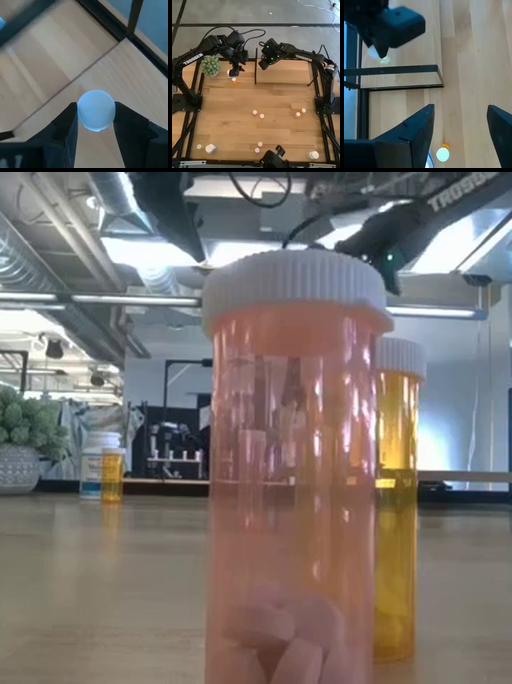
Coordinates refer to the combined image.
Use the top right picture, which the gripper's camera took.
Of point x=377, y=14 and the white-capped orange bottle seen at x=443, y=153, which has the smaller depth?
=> Point x=377, y=14 sits closer.
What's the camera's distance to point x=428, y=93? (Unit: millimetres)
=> Somewhere near 405 millimetres.
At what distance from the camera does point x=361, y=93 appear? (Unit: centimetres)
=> It's roughly 41 centimetres from the lens.
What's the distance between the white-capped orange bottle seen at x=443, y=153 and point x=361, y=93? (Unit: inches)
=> 10 inches
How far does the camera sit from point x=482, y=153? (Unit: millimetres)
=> About 353 millimetres.
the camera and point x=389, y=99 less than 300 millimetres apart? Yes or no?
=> no
